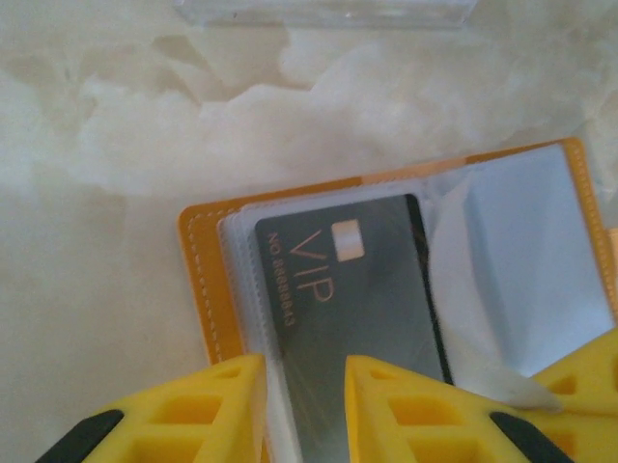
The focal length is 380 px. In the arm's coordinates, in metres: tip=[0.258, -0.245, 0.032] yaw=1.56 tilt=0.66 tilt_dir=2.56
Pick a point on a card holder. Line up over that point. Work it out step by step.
Card holder: pixel (205, 280)
Going straight down, the gripper lands at: (292, 363)
Offset right in the image ≈ -0.022 m
Offset up in the image ≈ 0.023 m
Image right, in the arm's axes = (cos(yaw), sin(yaw)) = (cos(1.56), sin(1.56)) = (0.011, 1.000)
Image up, in the arm's axes = (-sin(yaw), cos(yaw)) = (-1.000, 0.011)
Move = offset right * image right + offset up * image up = -0.022 * (0.011, 1.000) + 0.023 * (-1.000, 0.011) = (-0.023, -0.022) m
Target = tip + move = (0.258, -0.245) + (-0.023, -0.022) = (0.235, -0.267) m
Distance to move = sqrt((-0.023)^2 + (-0.022)^2) = 0.032 m
Lined up before moving (within 0.02 m)? 0.032 >= 0.02, so no
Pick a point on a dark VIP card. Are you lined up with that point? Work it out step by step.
Dark VIP card: pixel (357, 318)
Going straight down, the gripper lands at: (292, 363)
Offset right in the image ≈ 0.019 m
Offset up in the image ≈ 0.012 m
Image right, in the arm's axes = (cos(yaw), sin(yaw)) = (cos(1.56), sin(1.56)) = (0.011, 1.000)
Image up, in the arm's axes = (-sin(yaw), cos(yaw)) = (-1.000, 0.011)
Move = offset right * image right + offset up * image up = 0.019 * (0.011, 1.000) + 0.012 * (-1.000, 0.011) = (-0.012, 0.019) m
Target = tip + move = (0.258, -0.245) + (-0.012, 0.019) = (0.246, -0.226) m
Distance to move = sqrt((-0.012)^2 + 0.019^2) = 0.022 m
Lined up (within 0.02 m)? 0.022 >= 0.02, so no
